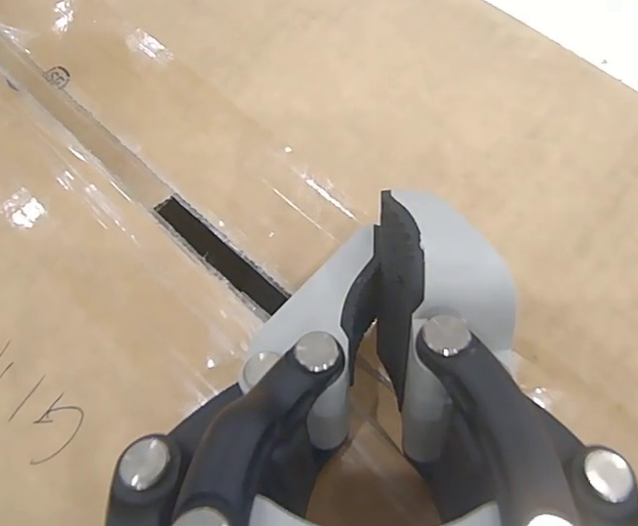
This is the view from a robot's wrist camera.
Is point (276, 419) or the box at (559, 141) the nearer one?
point (276, 419)

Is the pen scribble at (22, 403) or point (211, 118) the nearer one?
the pen scribble at (22, 403)

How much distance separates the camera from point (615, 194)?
12.8 centimetres

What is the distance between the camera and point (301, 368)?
8.5 centimetres

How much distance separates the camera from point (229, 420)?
7.7 centimetres

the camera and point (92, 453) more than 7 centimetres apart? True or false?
true

